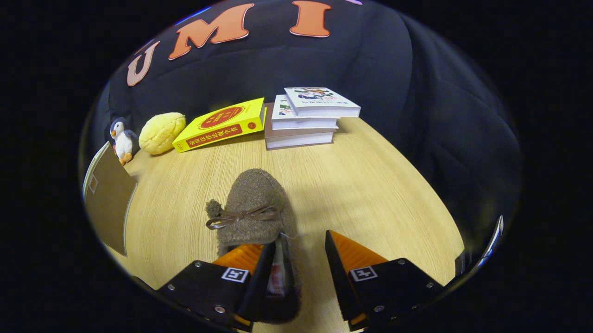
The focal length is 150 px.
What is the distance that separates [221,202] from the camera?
225mm

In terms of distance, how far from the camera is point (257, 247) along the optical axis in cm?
10.8

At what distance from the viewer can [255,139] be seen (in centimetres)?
36.9

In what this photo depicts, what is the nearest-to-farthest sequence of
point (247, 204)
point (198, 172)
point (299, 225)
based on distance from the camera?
point (247, 204) → point (299, 225) → point (198, 172)

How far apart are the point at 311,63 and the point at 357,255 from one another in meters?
0.67

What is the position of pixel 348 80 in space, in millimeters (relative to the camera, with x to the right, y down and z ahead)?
(206, -457, 523)

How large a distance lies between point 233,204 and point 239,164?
171 mm

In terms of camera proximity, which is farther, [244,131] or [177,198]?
[244,131]

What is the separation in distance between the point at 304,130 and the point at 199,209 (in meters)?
0.29

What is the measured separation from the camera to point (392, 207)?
219mm

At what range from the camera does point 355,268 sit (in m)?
0.07

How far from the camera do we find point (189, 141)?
312mm

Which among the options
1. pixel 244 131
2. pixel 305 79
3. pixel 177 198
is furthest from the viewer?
pixel 305 79

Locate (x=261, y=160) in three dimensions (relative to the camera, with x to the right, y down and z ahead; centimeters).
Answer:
(-8.1, -2.8, 31.0)

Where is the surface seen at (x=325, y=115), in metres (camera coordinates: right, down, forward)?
(0.057, -0.151, 0.326)

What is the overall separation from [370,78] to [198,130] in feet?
2.36

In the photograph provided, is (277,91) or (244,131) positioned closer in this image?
(244,131)

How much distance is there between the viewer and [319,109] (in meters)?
0.31

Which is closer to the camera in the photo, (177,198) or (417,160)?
(177,198)

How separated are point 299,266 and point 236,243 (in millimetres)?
93

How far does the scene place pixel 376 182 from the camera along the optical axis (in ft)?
0.86

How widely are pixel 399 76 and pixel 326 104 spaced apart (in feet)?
1.95

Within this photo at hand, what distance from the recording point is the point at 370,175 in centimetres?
27.8
